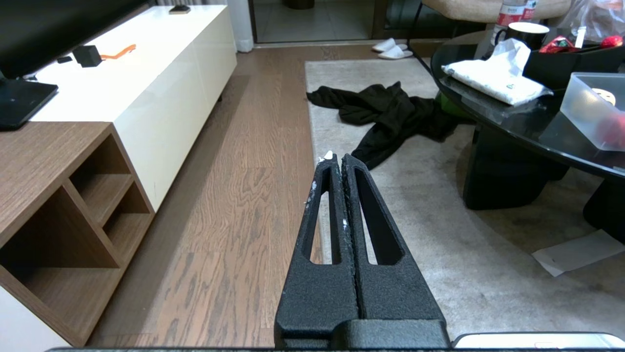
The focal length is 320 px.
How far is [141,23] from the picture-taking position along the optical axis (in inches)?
51.66

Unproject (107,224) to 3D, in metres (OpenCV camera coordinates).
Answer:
(-0.545, 0.121, 0.841)

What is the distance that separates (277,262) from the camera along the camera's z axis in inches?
35.49

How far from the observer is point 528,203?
3.381ft

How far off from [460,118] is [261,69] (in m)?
1.23

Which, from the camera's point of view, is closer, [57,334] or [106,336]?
[57,334]

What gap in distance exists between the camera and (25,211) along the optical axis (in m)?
0.50

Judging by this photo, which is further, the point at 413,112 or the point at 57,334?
the point at 413,112

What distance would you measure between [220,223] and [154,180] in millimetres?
241

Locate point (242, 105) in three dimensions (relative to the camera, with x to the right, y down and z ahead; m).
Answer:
(-0.358, -0.377, 1.643)

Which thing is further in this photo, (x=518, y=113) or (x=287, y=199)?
(x=287, y=199)

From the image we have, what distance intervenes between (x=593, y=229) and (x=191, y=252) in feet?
3.95

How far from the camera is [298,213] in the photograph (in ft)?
3.37

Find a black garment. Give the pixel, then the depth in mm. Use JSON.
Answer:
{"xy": [391, 109], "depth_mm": 1365}

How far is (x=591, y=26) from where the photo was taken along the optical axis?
1.02 metres

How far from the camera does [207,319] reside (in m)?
0.78

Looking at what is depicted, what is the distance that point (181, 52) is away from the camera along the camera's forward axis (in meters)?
1.06

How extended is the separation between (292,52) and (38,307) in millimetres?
2082
